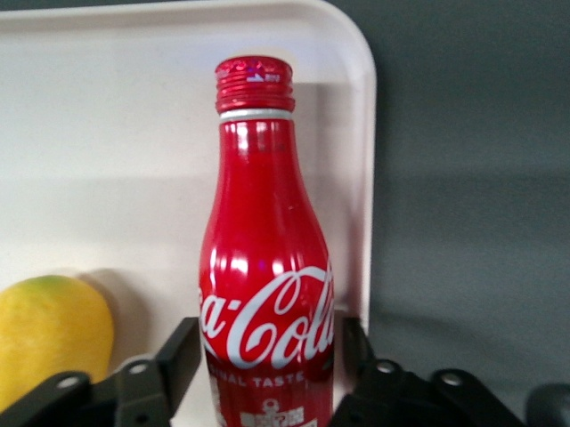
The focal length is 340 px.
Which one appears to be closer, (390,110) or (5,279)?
(390,110)

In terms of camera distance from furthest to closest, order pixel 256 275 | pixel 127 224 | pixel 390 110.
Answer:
pixel 127 224, pixel 390 110, pixel 256 275

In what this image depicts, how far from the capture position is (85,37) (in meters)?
0.16

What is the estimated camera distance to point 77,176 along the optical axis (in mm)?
169

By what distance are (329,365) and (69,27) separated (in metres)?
0.19

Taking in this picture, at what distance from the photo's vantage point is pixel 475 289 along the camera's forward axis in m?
0.16

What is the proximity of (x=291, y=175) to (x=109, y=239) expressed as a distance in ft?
0.36

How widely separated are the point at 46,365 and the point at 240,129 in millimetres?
122

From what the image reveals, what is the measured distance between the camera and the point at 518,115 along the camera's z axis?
0.14 m

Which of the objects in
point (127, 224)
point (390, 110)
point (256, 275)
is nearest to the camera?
point (256, 275)

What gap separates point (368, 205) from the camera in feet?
0.49

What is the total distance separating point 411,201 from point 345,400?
0.324ft

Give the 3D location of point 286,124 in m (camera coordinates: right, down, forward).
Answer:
(-0.001, -0.031, 0.119)

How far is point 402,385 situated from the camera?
9.5 centimetres

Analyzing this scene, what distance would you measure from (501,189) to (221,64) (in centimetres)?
12.7

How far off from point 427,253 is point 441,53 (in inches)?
3.42

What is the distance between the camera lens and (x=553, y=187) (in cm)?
14.7

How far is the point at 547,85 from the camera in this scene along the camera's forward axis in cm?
14.1

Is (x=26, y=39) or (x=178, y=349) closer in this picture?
(x=178, y=349)

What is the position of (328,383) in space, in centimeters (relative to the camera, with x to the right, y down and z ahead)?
(1.5, 6.6, 13.3)

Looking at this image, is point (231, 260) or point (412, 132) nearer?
point (231, 260)

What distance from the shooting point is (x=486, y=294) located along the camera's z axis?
6.16 inches

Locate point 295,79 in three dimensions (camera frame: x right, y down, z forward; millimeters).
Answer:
(3, -59, 151)
